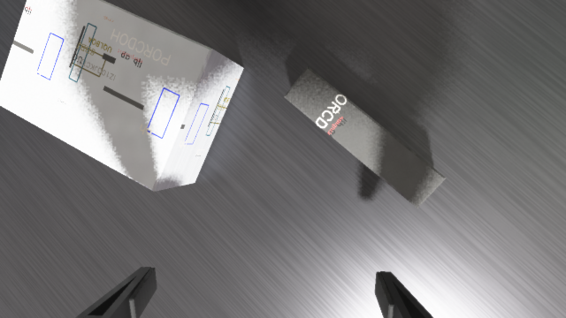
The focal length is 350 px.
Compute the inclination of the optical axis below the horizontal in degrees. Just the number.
76
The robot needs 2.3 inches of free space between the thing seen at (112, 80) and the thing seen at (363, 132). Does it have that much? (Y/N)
N
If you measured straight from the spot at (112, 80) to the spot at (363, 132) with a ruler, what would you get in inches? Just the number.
4.2
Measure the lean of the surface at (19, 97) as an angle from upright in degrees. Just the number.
90
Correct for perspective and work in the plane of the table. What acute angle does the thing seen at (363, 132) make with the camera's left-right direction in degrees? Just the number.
40
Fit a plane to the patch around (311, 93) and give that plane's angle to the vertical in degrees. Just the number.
90
